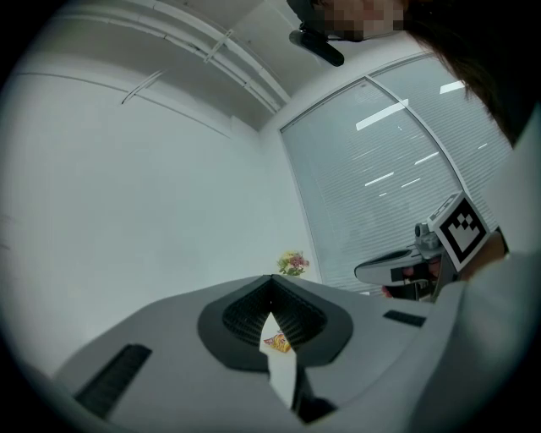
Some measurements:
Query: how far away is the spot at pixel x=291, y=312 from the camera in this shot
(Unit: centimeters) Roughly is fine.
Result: Around 8 centimeters.
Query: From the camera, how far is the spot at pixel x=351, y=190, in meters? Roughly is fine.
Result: Around 0.77 meters.
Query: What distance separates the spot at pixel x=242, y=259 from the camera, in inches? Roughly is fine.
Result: Around 29 inches.
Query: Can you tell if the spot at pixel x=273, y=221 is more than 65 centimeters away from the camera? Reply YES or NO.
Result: YES.
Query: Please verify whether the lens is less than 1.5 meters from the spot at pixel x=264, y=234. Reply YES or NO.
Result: YES.
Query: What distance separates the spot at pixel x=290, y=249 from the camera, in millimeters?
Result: Around 968 millimeters.
